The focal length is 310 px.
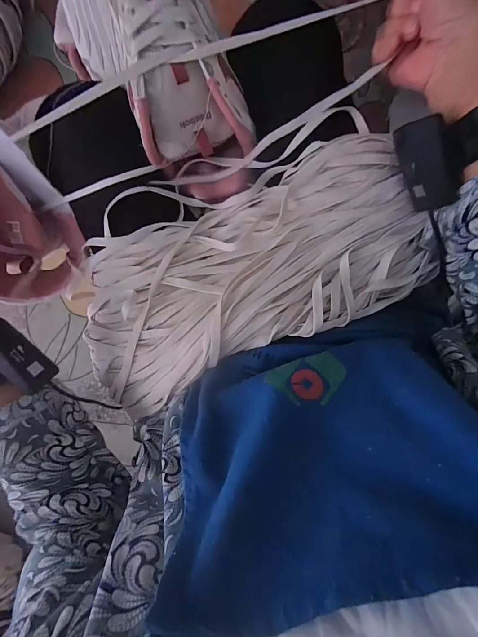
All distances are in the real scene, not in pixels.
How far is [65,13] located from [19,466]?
1.551 feet

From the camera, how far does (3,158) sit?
31.2cm

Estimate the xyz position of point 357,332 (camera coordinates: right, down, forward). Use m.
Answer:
(0.107, 0.012, 0.284)

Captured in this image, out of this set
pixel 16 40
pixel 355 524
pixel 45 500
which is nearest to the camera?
pixel 355 524

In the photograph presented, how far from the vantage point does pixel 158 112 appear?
273 mm

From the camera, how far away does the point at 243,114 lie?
11.39 inches

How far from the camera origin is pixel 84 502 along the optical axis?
0.286m

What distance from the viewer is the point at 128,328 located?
30.1 cm

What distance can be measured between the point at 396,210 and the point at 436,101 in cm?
8.8

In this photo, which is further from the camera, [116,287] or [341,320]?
[116,287]

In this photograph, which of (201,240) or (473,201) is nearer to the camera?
(473,201)

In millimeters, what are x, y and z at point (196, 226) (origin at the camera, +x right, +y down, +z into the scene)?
(-43, -92, 314)

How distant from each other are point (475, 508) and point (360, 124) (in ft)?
1.045

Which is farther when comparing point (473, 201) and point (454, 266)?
point (454, 266)

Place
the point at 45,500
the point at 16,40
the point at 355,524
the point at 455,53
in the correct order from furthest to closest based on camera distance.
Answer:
the point at 16,40
the point at 45,500
the point at 455,53
the point at 355,524

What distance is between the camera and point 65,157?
12.39 inches

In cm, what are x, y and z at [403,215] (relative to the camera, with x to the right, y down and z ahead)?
(14.9, -9.3, 28.4)

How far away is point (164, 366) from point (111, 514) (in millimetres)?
141

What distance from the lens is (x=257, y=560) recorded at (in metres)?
0.167

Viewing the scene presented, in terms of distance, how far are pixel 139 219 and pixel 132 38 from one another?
142mm

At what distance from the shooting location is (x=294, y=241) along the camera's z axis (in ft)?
0.939

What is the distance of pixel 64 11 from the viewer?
34.7cm

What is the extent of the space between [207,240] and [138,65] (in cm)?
14.9
